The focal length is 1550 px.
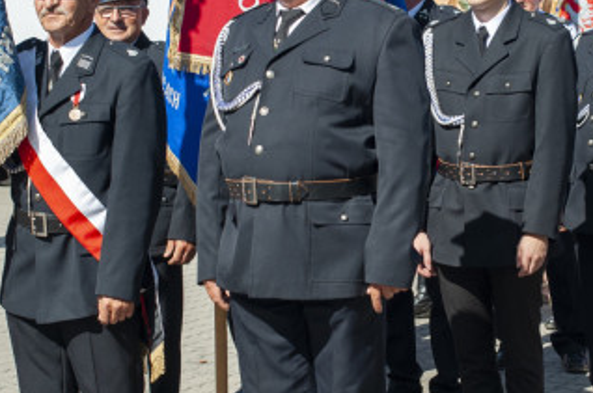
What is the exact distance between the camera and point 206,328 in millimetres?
9359

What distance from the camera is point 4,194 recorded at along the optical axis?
16703 millimetres

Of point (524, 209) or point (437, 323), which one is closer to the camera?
point (524, 209)

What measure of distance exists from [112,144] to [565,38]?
5.68ft

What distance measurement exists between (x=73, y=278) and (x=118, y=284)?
0.18 metres

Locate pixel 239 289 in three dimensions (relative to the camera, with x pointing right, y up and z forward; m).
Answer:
(-0.17, -0.29, 4.78)

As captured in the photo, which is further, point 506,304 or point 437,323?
point 437,323

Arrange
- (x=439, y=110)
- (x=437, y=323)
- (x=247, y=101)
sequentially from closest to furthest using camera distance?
(x=247, y=101) → (x=439, y=110) → (x=437, y=323)

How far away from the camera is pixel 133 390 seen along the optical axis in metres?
5.06

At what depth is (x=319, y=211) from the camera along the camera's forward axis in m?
4.69

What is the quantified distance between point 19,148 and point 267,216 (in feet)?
2.87

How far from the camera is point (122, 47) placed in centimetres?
507

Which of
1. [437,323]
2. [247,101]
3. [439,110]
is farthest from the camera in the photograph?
[437,323]

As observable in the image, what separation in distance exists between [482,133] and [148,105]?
4.46 feet

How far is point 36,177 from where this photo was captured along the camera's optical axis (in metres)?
5.01

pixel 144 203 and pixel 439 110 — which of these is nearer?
pixel 144 203

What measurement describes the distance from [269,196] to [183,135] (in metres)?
1.60

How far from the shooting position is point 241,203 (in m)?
4.84

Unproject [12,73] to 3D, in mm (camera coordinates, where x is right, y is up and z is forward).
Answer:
(-907, 394, 5010)

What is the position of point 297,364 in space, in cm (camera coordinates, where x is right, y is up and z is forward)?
(0, -52, 483)

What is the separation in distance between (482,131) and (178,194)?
1.15 meters

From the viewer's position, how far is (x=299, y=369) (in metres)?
4.83

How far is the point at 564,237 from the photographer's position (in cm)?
783
